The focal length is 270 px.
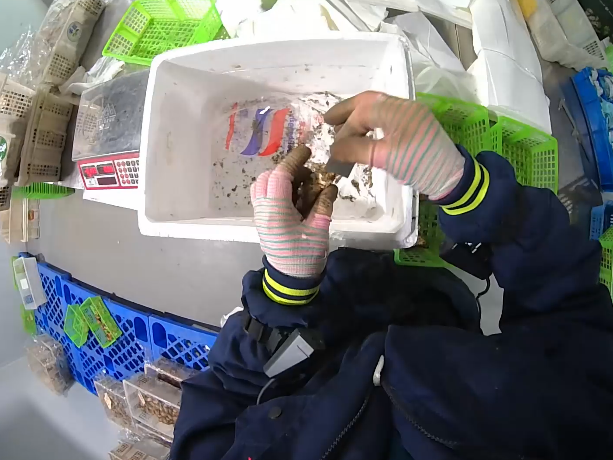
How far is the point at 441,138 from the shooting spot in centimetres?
19.9

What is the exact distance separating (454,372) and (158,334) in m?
1.61

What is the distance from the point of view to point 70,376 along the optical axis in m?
1.43

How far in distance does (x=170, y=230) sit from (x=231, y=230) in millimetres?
96

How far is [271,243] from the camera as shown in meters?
0.25

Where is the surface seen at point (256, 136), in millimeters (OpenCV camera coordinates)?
(-108, -207, 559)

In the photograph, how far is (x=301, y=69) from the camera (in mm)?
418

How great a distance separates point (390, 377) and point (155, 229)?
1.229 feet

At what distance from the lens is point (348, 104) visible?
0.771 ft

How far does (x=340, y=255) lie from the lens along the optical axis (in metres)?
0.56

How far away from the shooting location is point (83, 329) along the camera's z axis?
4.335 ft

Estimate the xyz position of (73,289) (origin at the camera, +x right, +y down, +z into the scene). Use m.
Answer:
(-1.642, 0.452, 1.339)

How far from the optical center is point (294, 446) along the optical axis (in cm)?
15.5

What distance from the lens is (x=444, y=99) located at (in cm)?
44.3

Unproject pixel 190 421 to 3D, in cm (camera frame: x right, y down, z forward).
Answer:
(-13.1, 23.2, 23.8)

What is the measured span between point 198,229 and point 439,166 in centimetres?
33.0

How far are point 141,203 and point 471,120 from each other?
0.69 meters

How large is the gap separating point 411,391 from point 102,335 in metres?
1.93
